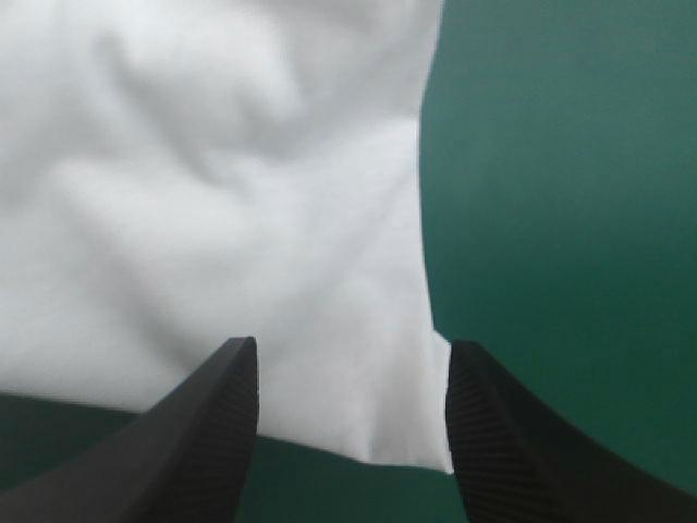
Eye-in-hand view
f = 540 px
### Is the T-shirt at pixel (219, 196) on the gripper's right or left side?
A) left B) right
A

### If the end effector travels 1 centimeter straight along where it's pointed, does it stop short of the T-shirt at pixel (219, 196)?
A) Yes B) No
A

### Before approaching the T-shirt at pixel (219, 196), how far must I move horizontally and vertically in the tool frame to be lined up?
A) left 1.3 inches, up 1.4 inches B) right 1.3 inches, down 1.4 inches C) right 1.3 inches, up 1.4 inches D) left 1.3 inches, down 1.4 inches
A

